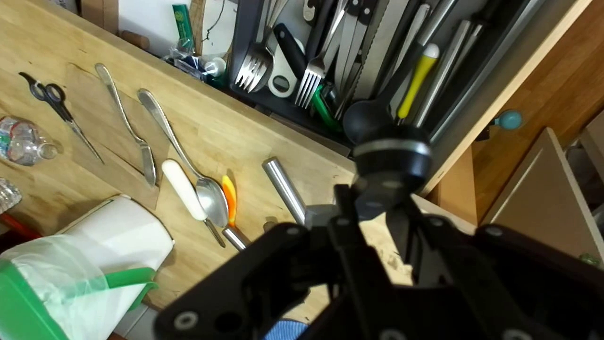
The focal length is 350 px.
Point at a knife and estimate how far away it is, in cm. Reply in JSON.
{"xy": [104, 73], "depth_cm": 46.3}
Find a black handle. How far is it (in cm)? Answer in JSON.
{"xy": [292, 52], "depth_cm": 52.8}
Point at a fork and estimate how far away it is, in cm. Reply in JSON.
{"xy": [315, 71], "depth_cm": 52.4}
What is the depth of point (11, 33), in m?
0.482
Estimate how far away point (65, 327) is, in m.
0.442
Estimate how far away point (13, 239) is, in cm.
84.2
